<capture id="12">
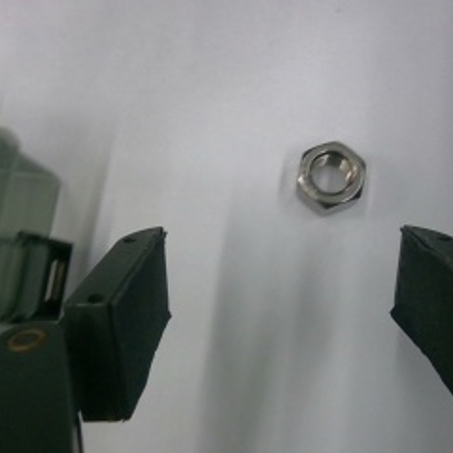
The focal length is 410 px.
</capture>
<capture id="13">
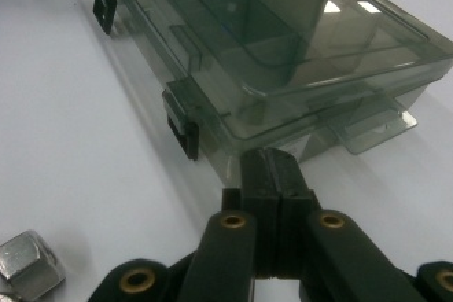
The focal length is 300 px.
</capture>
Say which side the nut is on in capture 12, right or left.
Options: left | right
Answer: right
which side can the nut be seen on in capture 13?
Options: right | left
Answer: left
